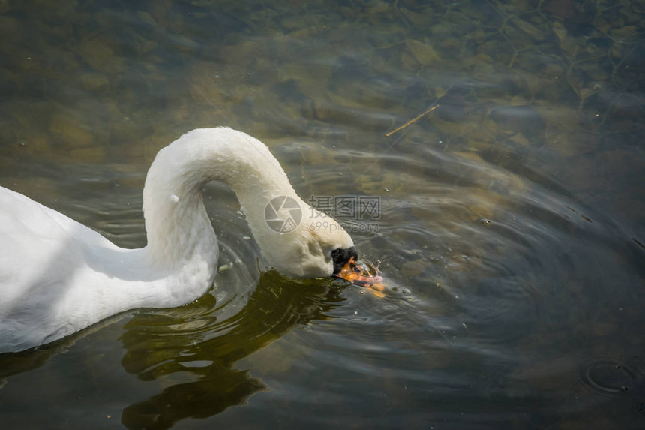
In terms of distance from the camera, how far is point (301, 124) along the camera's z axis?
6191 millimetres

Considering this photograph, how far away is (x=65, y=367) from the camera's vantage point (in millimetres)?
3754

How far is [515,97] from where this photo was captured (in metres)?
6.73

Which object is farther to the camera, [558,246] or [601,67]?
[601,67]

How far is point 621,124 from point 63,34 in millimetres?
6023

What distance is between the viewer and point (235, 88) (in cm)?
654

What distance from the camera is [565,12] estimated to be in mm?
7773

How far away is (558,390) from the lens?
384 cm

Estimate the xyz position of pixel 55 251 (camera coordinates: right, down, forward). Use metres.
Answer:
(-1.60, 0.22, 3.76)

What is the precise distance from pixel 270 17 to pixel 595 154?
3919mm

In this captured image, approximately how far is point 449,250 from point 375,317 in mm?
1013

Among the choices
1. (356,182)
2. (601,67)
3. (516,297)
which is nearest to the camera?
(516,297)

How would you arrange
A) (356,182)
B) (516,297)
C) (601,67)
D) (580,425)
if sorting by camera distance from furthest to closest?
(601,67) > (356,182) > (516,297) > (580,425)

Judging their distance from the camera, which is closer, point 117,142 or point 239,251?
point 239,251

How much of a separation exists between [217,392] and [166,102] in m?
3.50

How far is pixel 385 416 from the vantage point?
357 cm

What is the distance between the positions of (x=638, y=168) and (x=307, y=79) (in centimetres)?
340

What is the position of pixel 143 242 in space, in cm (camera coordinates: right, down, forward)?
(-137, 21, 480)

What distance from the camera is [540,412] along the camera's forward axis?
12.1 feet

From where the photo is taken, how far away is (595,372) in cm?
398

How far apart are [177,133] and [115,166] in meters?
0.70

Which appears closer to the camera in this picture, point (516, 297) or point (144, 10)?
point (516, 297)

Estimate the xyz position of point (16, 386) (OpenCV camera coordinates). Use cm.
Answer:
(-176, 99, 362)
